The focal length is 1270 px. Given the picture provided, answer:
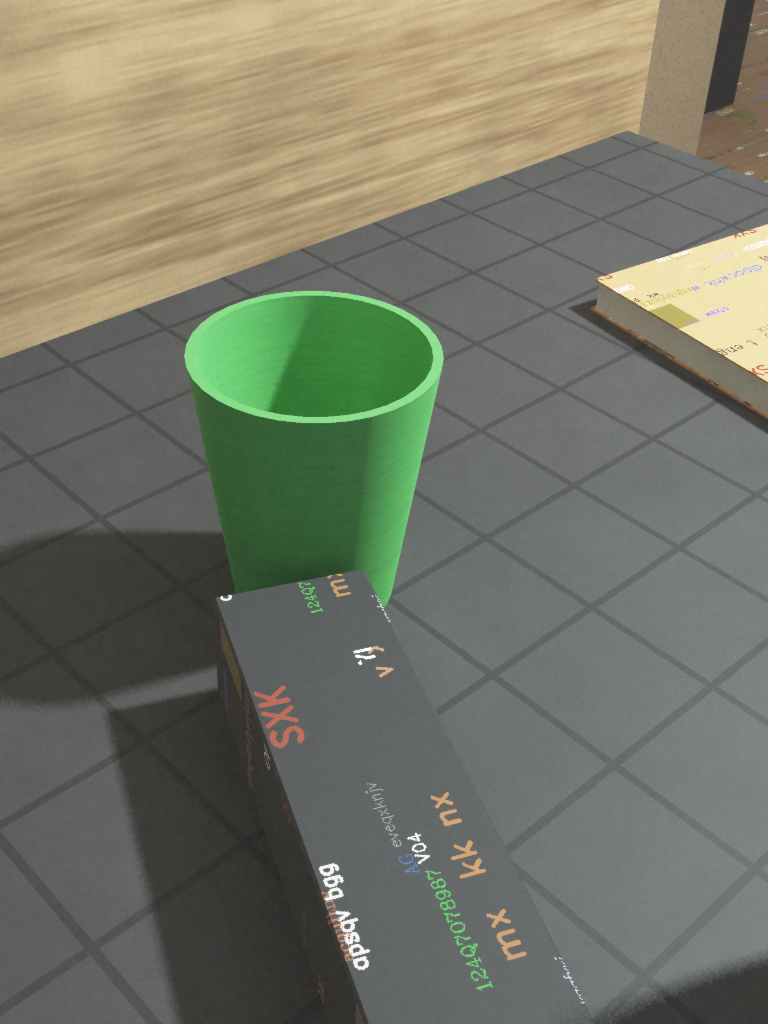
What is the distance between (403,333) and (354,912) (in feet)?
0.604

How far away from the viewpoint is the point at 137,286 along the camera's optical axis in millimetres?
568

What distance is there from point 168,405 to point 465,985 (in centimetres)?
30.1

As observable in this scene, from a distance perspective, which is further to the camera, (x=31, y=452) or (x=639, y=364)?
(x=639, y=364)

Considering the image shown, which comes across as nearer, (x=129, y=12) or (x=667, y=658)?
(x=667, y=658)

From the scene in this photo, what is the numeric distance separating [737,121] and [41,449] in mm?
2408

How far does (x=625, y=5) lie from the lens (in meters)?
0.714

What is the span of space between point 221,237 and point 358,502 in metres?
0.261

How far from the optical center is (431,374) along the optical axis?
36.6cm

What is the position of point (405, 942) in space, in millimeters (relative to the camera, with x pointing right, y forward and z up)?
(5, 276, -94)

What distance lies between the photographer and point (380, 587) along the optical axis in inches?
16.02

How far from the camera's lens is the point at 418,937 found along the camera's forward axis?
0.909 feet

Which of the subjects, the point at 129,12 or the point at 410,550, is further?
the point at 129,12

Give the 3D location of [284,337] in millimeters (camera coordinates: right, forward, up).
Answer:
(-32, 407, 56)

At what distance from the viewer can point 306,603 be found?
1.188ft

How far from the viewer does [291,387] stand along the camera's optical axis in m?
0.416

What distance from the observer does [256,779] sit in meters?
0.343
